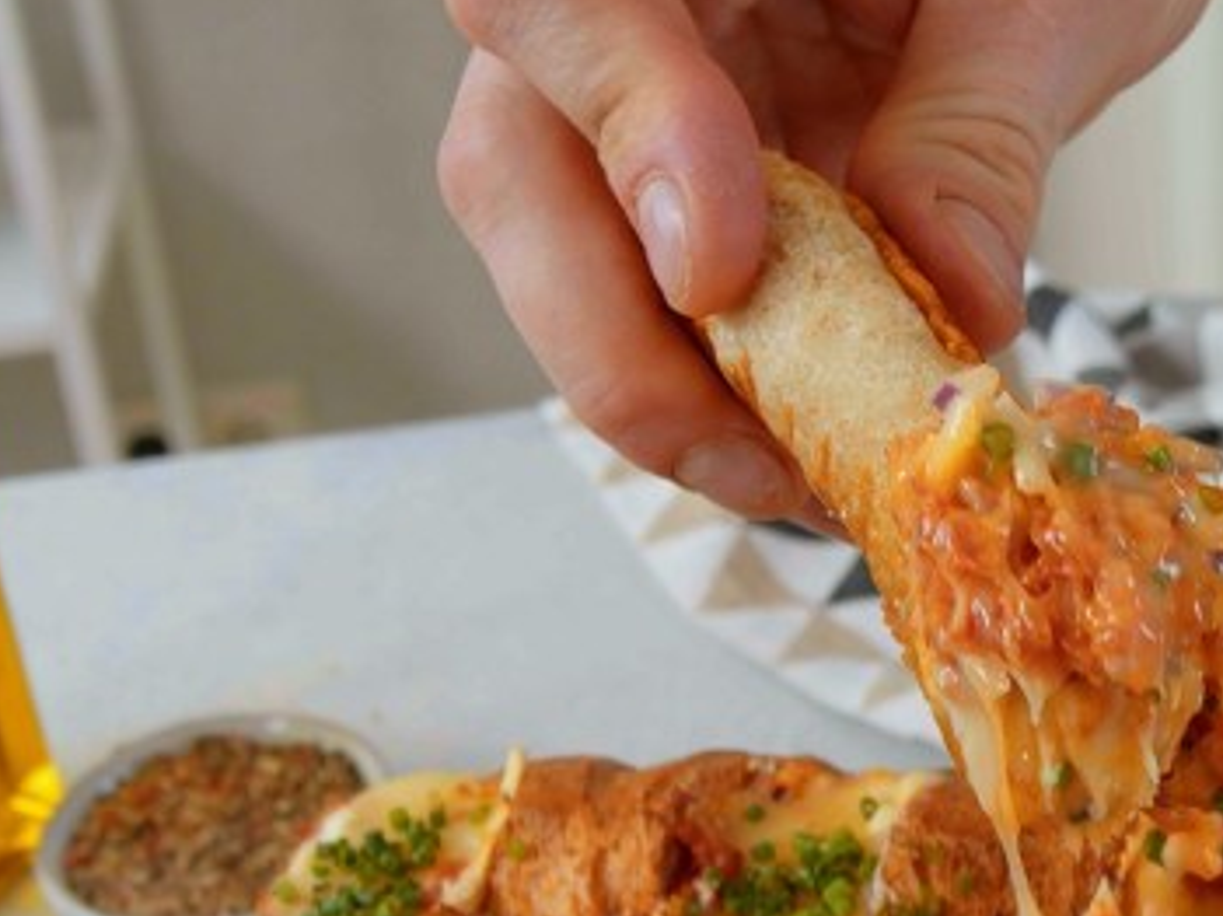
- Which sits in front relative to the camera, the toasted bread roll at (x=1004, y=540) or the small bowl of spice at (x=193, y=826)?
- Should be the toasted bread roll.
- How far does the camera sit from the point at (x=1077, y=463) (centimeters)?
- Approximately 43.1 cm.
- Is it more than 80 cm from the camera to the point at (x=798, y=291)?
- nope
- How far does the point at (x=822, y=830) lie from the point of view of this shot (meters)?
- Close to 0.510 m.
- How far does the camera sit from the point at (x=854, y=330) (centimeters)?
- Roughly 45.8 cm from the viewpoint.
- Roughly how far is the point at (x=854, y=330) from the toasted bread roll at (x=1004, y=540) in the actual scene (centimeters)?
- 4.6 cm
